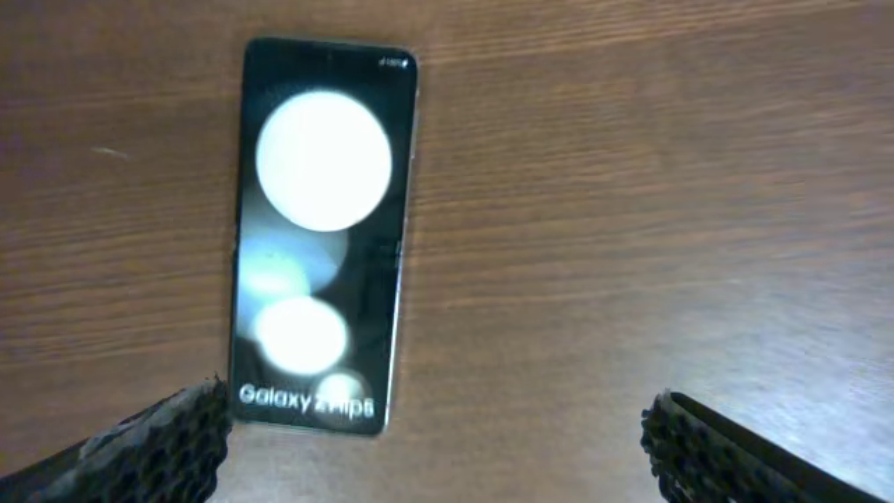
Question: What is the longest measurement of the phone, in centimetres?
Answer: approx. 16.6cm

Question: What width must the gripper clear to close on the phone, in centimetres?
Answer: approx. 7.1cm

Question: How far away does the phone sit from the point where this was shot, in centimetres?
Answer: approx. 18.6cm

